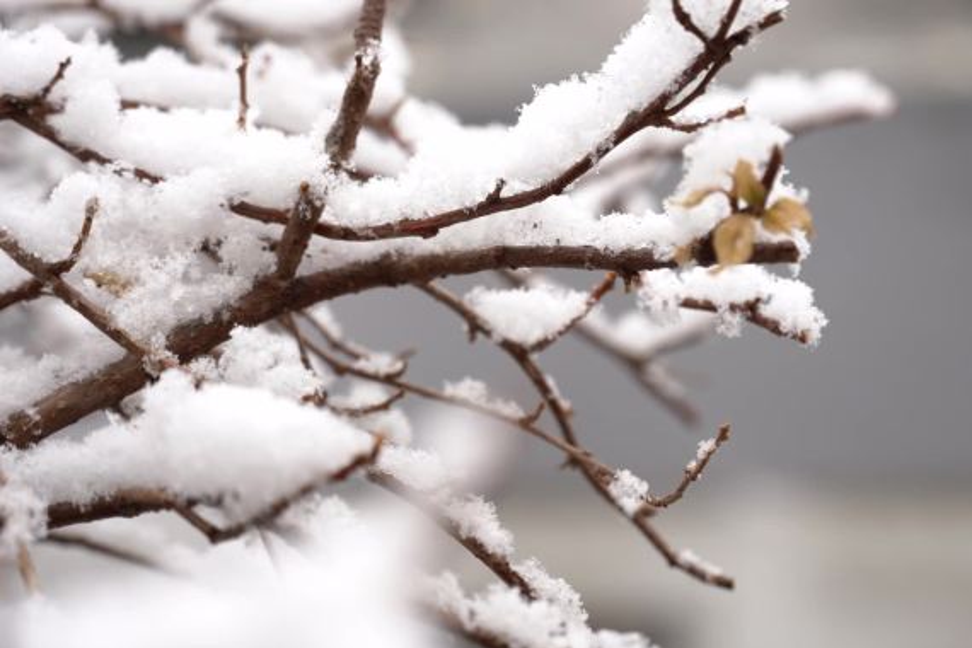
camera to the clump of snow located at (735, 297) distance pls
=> 474 mm.
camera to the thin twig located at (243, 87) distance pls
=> 499 mm.
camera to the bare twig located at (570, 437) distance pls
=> 593 mm.
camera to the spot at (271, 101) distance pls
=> 645 mm.
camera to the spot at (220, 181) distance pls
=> 478 mm.
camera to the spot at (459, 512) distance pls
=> 479 mm.
